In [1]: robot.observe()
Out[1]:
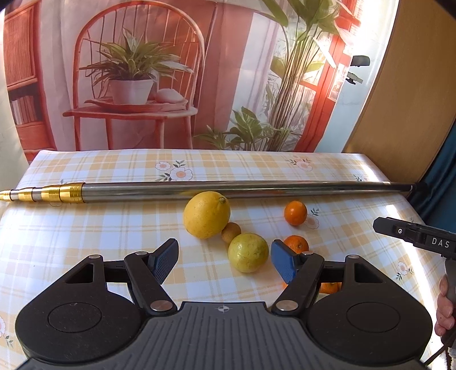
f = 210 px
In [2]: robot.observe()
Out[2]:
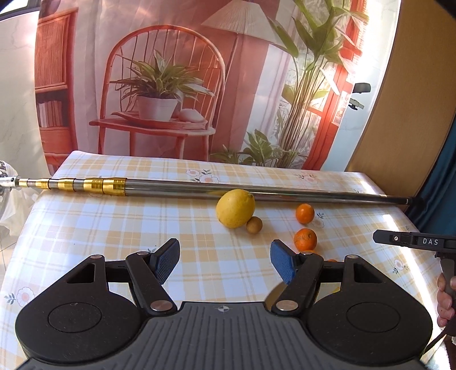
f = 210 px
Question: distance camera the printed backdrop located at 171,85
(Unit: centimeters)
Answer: Roughly 62 cm.

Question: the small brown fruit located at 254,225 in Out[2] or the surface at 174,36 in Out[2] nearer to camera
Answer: The small brown fruit located at 254,225 in Out[2].

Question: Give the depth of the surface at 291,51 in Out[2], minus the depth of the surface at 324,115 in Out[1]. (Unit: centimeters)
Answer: -13 cm.

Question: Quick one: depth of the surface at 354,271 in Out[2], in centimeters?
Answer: Roughly 7 cm.

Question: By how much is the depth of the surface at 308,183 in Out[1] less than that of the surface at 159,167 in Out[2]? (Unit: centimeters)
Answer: 7 cm.

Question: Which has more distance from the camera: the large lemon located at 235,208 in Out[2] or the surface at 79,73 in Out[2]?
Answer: The surface at 79,73 in Out[2].

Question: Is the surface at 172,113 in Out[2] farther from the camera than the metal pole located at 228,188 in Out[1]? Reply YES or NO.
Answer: YES.

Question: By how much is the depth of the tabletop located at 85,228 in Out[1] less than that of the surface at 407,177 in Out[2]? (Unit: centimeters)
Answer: 33 cm.

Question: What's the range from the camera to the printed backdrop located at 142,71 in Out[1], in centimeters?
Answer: Roughly 52 cm.

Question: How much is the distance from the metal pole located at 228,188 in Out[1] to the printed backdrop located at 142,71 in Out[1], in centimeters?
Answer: Roughly 47 cm.

